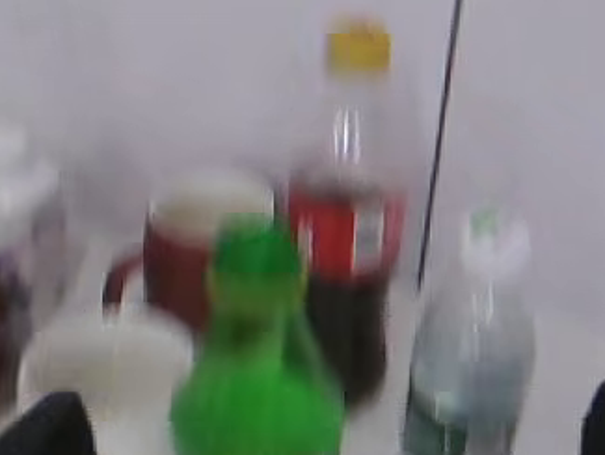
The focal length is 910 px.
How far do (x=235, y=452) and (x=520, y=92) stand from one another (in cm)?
32.1

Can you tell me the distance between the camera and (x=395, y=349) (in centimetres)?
59.0

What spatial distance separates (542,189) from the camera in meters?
0.587

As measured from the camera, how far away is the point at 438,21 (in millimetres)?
553

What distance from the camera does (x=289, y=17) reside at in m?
0.583

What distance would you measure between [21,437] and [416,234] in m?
0.543

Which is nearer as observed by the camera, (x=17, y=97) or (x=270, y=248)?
(x=270, y=248)

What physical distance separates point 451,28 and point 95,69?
0.255 m

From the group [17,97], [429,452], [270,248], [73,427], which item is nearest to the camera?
[73,427]

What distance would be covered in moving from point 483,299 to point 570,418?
153 millimetres

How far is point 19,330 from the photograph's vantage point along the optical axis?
56.8 cm

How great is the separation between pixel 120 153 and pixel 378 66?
0.878 ft

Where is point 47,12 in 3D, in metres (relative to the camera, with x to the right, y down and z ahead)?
(-0.173, -0.146, 0.646)

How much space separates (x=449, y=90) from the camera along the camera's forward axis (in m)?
0.575

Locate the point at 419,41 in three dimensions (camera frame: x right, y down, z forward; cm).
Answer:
(7.2, -11.4, 56.4)

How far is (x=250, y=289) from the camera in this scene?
1.043 feet

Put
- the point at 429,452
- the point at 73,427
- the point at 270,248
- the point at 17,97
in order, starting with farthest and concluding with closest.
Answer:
the point at 17,97, the point at 429,452, the point at 270,248, the point at 73,427

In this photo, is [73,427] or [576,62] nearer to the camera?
[73,427]

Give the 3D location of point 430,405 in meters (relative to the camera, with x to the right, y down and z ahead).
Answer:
(0.067, 0.093, 0.470)

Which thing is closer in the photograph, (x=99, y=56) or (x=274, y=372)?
(x=274, y=372)

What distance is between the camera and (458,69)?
1.853 ft

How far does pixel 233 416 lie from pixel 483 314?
0.153m

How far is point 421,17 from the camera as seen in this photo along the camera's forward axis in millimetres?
555
